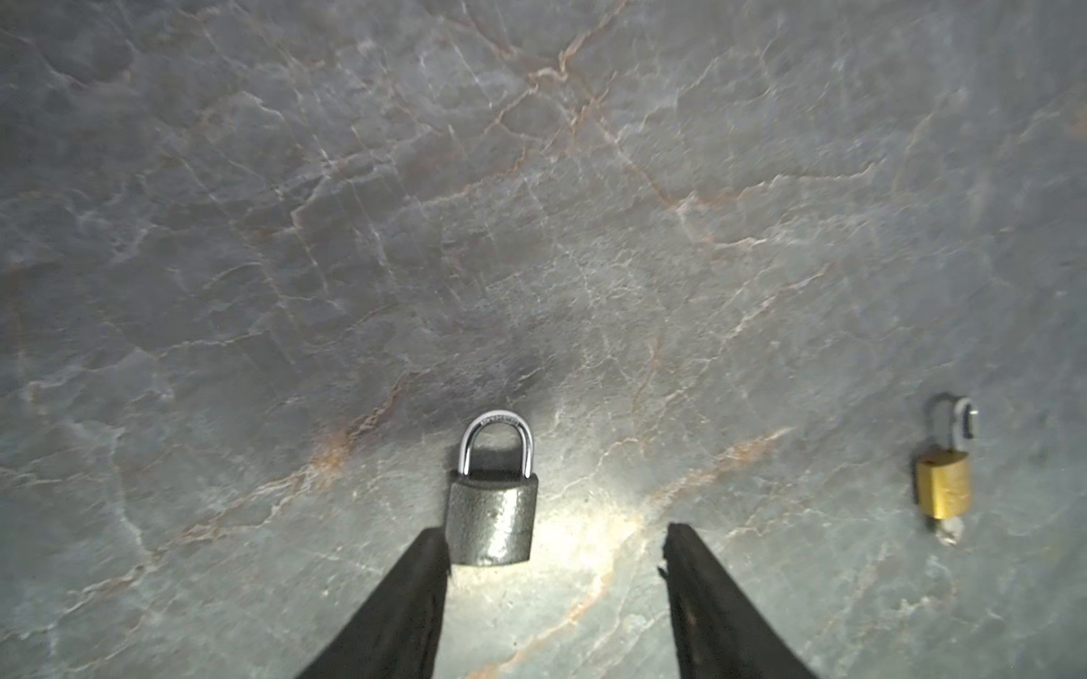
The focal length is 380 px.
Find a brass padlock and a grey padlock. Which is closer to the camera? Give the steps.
Brass padlock: at (943, 488), depth ≈ 17.7 cm
Grey padlock: at (493, 516), depth ≈ 13.3 cm
Compare the depths: 13.3 < 17.7
Answer: grey padlock
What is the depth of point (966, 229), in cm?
18.5
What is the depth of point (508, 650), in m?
0.150
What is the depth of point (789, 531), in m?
0.173
